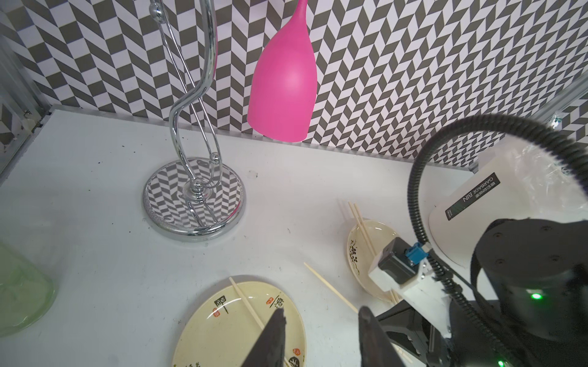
Is the pale chopstick at (239, 292) left or right of the gripper, and by how much? Measure in inches. Answer: 4.0 inches to the left or so.
how far do I still have to push forward to be even with the pale chopstick at (239, 292)
Measure in inches. Answer: Still 5.5 inches.
